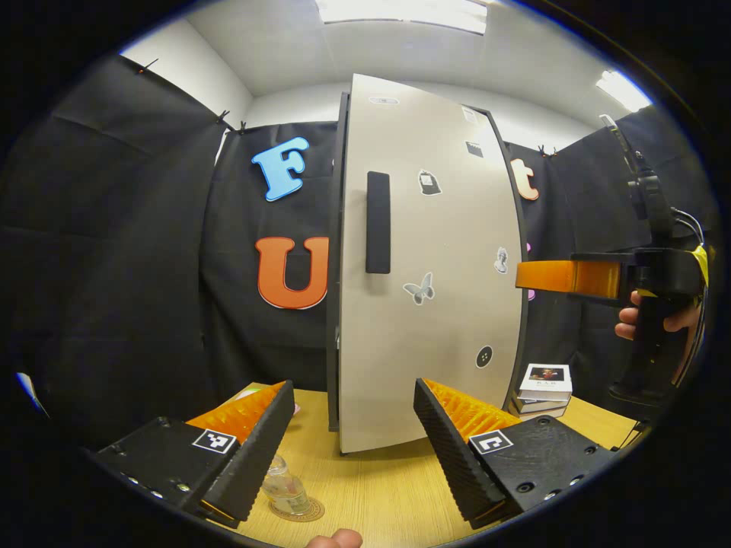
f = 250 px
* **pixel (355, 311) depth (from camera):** 34 cm
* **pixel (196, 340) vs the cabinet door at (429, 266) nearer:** the cabinet door at (429, 266)
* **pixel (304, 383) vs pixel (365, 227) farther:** pixel (304, 383)
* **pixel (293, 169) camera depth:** 102 cm
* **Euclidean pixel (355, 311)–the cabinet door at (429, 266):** 14 cm
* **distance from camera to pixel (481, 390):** 42 cm
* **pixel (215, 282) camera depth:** 91 cm
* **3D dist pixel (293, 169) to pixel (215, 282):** 69 cm
